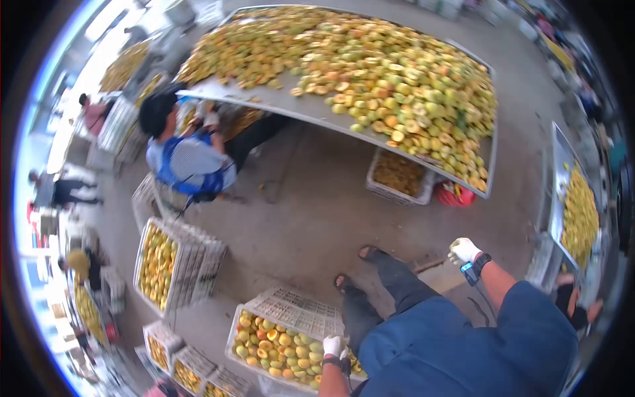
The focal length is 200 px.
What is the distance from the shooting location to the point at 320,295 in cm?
121.7

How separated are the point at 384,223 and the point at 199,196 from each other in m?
1.12

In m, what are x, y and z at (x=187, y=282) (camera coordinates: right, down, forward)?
(-0.767, 0.438, 0.892)

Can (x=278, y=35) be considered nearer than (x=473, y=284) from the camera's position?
No

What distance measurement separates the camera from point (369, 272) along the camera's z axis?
1193 millimetres

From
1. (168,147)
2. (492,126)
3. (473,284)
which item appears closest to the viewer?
(473,284)

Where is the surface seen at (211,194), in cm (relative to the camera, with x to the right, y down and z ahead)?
(-65.4, -6.3, 104.6)

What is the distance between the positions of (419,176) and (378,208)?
1.111ft

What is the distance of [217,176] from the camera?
95.3 centimetres

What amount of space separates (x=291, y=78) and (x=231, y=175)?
2.080ft

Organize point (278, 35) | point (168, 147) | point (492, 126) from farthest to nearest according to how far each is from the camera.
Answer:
point (278, 35)
point (492, 126)
point (168, 147)

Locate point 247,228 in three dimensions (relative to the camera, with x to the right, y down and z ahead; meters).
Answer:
(-0.490, 0.151, 1.237)

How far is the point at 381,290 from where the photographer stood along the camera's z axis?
116.9 cm

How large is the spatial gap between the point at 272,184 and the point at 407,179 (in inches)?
33.77

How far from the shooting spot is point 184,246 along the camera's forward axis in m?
0.84

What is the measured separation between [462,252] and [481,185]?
1.751 ft

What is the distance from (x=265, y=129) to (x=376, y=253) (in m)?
0.98

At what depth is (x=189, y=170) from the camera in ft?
2.44

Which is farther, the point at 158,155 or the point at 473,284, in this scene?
the point at 158,155

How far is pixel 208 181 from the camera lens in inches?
35.91

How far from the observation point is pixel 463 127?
0.78m

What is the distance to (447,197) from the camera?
104.9cm

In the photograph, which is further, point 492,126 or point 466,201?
point 466,201
